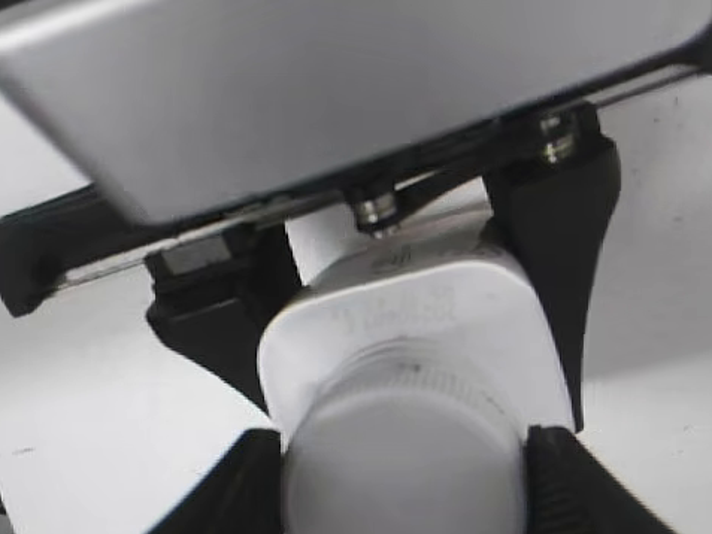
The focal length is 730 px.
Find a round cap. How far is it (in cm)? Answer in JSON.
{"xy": [403, 509], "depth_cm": 11.2}
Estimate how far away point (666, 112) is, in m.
0.21
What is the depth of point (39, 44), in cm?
6.2
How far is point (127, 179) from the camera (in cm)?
7.1
